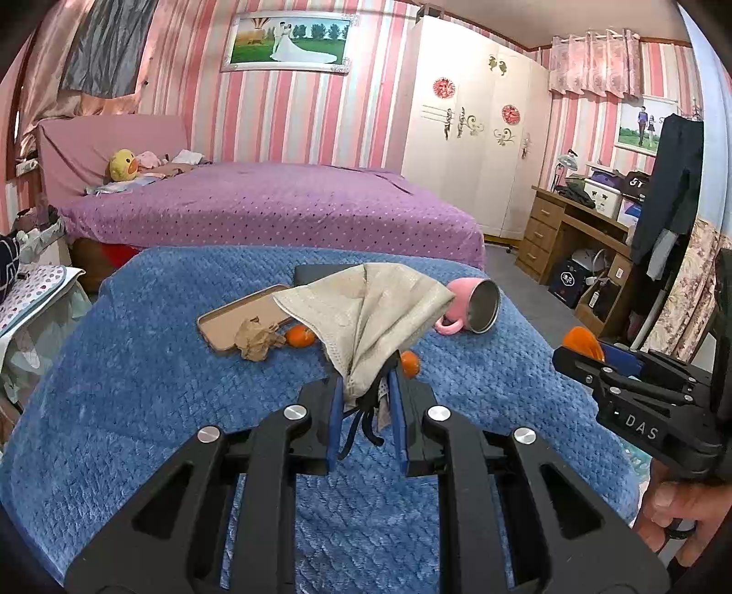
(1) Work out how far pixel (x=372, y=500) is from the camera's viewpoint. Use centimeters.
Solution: 17
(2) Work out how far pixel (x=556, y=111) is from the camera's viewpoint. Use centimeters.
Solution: 203
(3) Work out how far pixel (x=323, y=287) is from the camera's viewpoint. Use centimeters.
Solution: 15
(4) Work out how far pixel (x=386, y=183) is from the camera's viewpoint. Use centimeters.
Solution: 173
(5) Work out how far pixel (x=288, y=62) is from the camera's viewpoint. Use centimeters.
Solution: 205
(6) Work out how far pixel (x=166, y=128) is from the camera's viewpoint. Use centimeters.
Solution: 181
